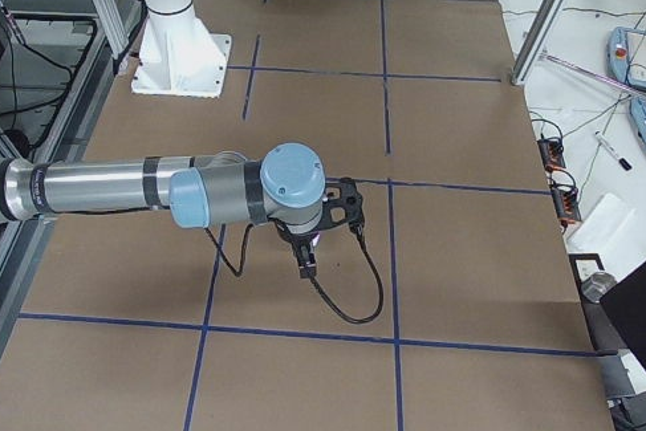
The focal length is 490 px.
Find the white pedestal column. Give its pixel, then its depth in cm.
(177, 55), 137.1 cm
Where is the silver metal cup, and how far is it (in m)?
(597, 284), 1.100 m
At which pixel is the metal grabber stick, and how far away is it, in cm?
(581, 70), 163.0 cm
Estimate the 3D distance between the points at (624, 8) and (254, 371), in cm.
190.5
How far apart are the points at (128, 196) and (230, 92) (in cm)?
75.9
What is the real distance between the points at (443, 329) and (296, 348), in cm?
31.1
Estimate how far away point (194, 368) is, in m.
0.98
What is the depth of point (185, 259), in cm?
111.5
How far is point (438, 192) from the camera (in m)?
1.22
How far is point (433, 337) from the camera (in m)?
1.01
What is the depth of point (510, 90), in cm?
142.4
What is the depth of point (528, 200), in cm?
120.6
